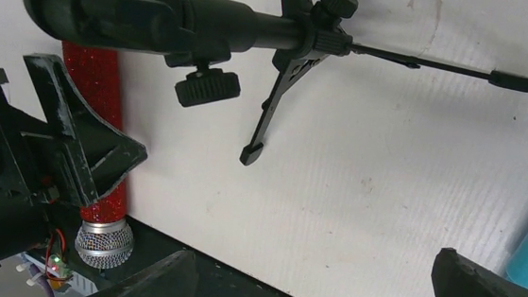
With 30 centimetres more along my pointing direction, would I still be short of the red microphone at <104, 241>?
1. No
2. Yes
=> 1
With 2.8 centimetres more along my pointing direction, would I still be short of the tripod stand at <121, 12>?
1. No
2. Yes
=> 1
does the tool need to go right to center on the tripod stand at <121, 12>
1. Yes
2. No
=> 2
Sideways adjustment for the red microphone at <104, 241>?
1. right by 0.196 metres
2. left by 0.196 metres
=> 2
